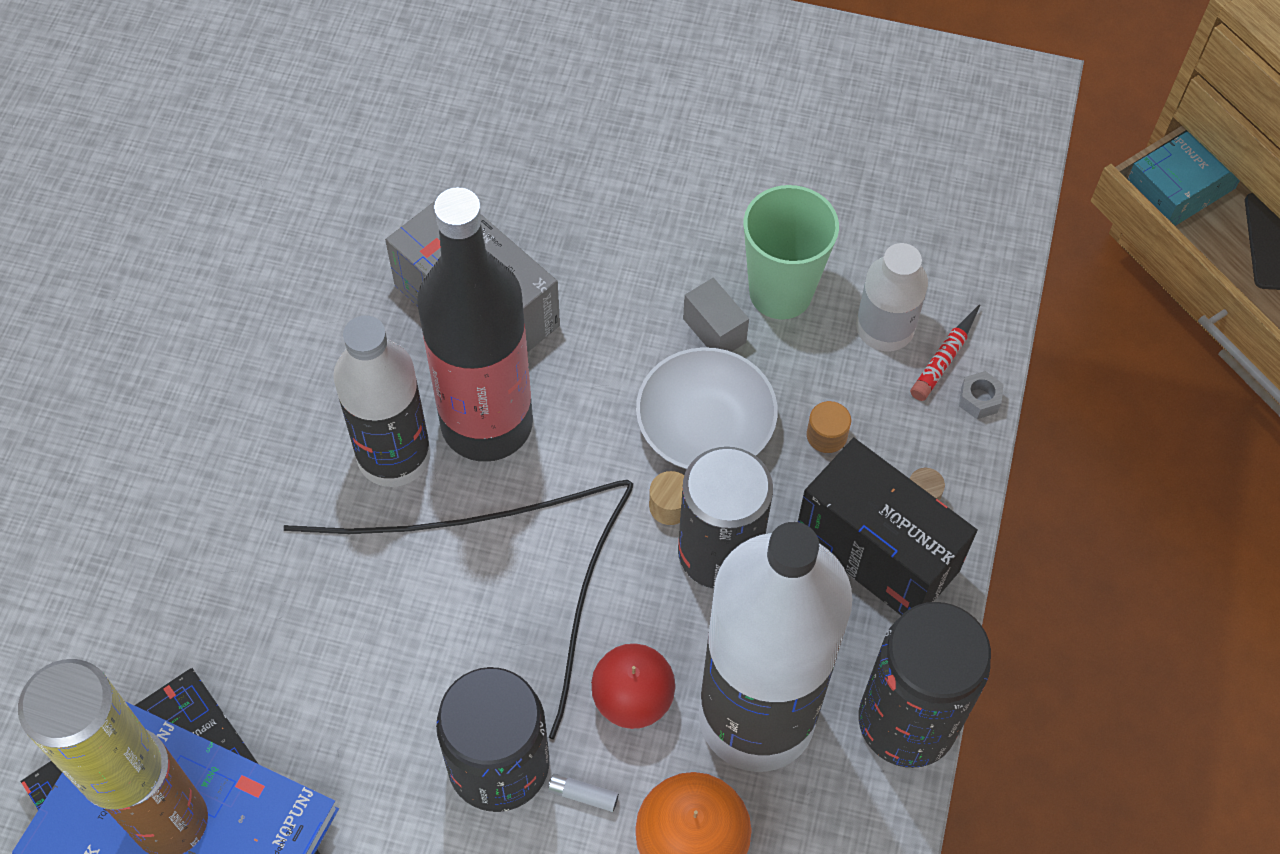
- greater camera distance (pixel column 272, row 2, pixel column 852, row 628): pixel column 272, row 2
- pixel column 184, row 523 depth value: 5 feet
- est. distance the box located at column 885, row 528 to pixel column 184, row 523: 2 feet
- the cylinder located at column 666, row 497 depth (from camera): 4 feet
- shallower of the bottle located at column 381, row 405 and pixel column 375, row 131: the bottle located at column 381, row 405
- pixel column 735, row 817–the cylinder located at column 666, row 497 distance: 1 foot
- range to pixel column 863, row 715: 4 feet
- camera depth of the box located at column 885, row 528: 4 feet
